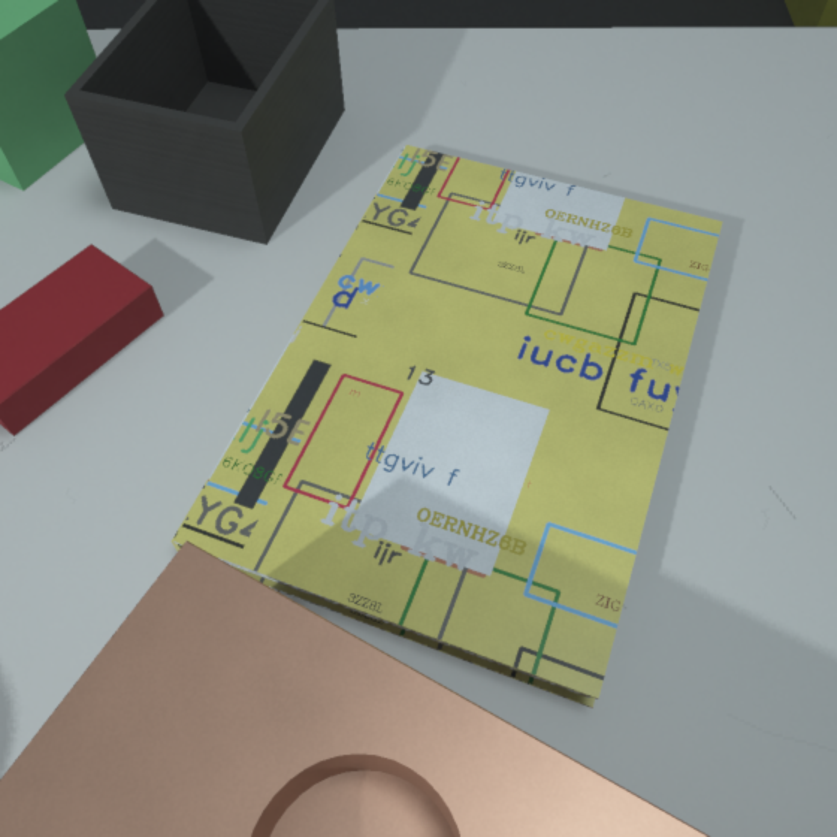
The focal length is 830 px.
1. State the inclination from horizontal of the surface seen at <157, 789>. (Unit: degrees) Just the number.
0
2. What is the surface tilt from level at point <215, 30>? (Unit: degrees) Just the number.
90
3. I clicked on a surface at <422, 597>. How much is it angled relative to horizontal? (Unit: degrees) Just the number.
0
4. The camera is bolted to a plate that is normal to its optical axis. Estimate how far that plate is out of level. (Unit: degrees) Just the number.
33
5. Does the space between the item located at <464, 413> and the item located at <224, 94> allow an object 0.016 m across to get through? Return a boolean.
true
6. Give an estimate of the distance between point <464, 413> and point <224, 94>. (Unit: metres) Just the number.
0.196
